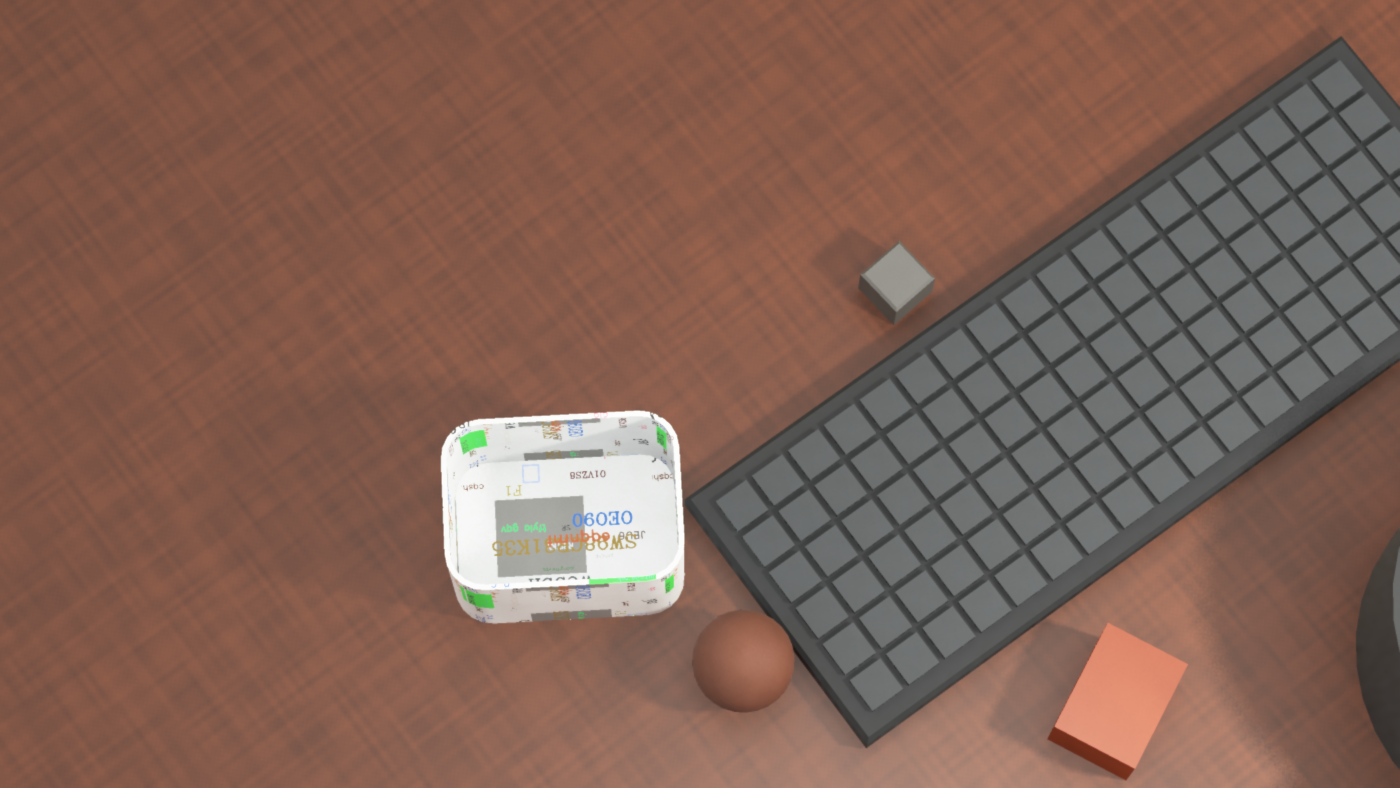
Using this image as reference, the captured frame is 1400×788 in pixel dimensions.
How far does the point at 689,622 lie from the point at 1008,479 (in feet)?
0.487

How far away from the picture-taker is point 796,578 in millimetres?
1493

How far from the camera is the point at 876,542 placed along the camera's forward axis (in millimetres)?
1499

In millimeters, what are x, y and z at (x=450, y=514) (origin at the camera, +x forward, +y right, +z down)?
(1465, -103, 50)

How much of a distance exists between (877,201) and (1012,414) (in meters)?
0.117

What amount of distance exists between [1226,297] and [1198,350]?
0.089ft

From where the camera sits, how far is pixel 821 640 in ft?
4.885

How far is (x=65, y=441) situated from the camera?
1525 mm

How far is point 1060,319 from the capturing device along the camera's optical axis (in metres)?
1.524

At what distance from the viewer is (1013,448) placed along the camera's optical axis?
1511mm

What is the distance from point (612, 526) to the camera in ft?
4.964

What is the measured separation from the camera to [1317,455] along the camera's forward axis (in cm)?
152.6

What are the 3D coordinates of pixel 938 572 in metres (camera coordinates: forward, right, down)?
(1.494, 0.100, 0.075)

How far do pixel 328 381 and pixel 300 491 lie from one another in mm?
50

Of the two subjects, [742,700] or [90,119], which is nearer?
[742,700]
